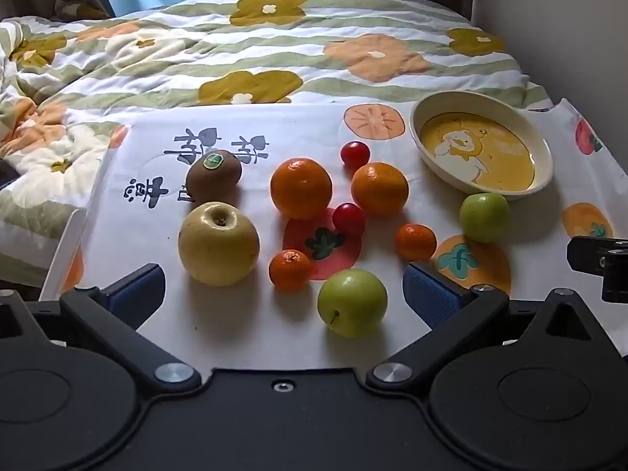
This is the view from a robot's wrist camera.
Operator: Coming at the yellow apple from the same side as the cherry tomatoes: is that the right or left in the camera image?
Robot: Right
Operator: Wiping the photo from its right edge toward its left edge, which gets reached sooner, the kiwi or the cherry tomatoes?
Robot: The cherry tomatoes
